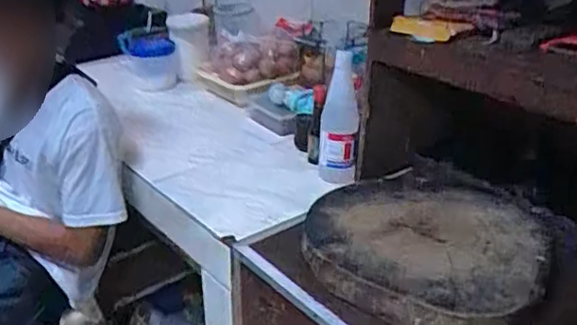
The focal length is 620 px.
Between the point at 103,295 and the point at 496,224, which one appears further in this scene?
the point at 103,295

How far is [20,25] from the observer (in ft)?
3.581

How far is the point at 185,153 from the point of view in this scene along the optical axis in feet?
4.131

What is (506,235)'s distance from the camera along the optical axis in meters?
0.933

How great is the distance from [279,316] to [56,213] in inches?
19.39

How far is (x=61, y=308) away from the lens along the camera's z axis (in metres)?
1.225

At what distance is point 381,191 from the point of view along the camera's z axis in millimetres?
1057

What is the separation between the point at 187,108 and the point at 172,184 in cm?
42.1

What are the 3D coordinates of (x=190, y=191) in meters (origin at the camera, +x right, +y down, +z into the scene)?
(-0.179, 0.052, 1.123)

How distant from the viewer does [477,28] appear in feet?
3.183

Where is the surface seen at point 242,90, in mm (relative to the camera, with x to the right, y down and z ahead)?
(-103, -161, 1378)

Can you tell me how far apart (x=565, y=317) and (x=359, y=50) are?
64.1 centimetres

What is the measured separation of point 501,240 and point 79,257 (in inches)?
30.55

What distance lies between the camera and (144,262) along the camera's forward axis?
1539 mm

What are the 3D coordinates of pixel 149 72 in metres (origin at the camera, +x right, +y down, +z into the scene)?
(-0.367, -0.239, 1.634)

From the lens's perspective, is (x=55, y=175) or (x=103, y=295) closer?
(x=55, y=175)

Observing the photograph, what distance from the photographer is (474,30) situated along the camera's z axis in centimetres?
96.5

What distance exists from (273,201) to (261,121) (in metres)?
0.296

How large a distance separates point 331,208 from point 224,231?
17.8cm

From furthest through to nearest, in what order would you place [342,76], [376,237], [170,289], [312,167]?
[170,289]
[312,167]
[342,76]
[376,237]

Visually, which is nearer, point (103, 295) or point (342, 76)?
point (342, 76)

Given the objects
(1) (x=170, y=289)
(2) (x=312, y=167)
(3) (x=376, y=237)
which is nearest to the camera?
(3) (x=376, y=237)

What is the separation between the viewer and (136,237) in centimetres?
153.5
